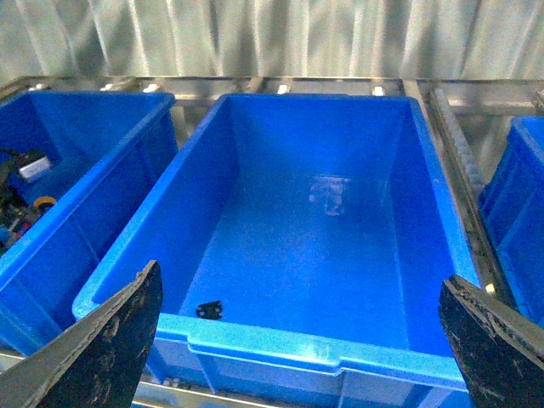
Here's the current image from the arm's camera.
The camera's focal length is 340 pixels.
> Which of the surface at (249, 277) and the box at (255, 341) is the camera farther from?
The surface at (249, 277) is further away.
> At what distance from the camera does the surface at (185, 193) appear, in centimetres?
Around 49 cm.
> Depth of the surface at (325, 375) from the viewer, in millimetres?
I'd say 270 mm.
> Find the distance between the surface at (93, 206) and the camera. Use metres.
Estimated at 0.45 m.
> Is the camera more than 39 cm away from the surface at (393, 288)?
yes
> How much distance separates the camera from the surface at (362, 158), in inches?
It's 27 in away.
